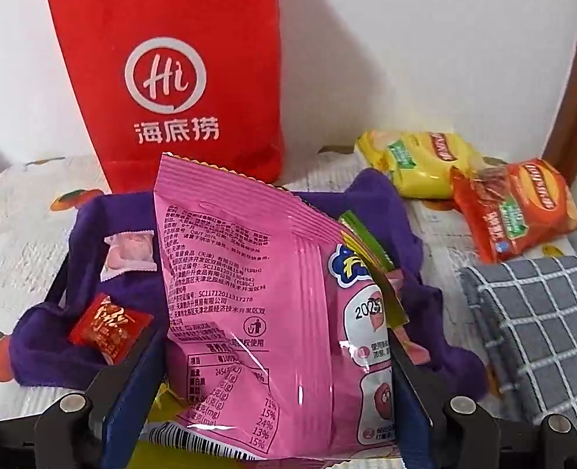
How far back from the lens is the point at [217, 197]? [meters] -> 0.116 m
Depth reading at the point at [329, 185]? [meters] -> 0.439 m
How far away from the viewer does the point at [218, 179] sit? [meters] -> 0.118 m
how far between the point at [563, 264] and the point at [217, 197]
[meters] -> 0.375 m
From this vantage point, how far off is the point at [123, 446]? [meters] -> 0.069 m
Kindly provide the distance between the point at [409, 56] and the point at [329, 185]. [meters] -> 0.210 m
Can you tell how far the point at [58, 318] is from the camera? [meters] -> 0.257 m
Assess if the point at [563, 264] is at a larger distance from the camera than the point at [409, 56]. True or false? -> false
